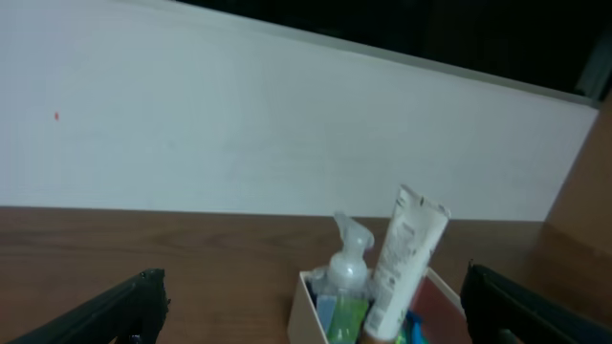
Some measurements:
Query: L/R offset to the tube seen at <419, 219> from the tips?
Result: Probably 12.1 centimetres right.
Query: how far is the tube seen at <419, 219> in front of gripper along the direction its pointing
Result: Roughly 20.8 centimetres.
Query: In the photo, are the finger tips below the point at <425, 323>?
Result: No.
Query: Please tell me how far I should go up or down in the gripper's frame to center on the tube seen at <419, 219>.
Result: Go 12.0 centimetres down.
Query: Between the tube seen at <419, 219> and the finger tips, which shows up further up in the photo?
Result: In the photo, the tube seen at <419, 219> appears further up.
